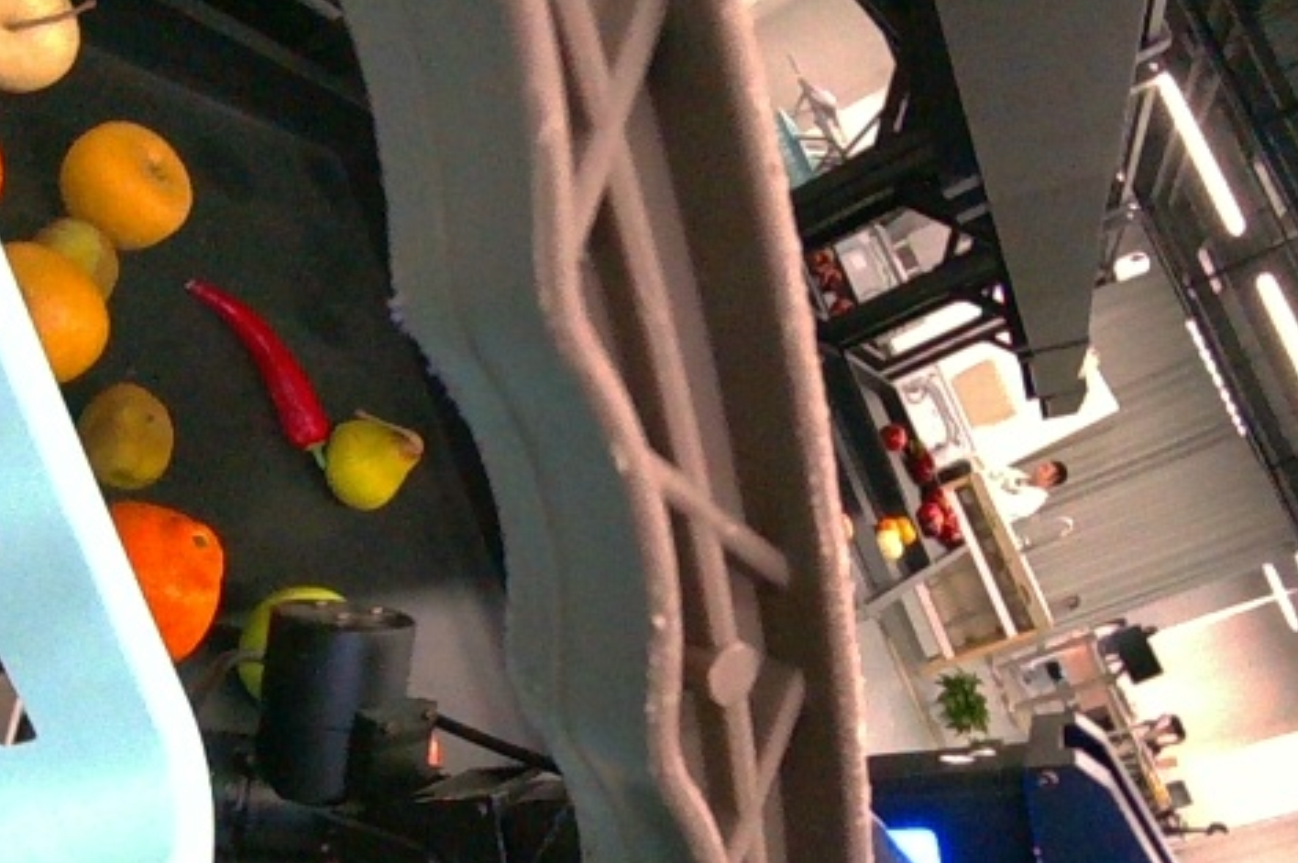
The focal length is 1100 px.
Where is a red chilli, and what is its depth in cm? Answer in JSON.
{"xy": [303, 416], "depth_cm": 85.5}
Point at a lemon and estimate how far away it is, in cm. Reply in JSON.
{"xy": [125, 421], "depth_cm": 65.6}
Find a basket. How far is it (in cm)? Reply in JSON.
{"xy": [59, 834], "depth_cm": 23.4}
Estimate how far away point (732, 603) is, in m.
0.07
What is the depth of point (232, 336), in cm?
84.9
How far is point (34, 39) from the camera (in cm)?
68.3
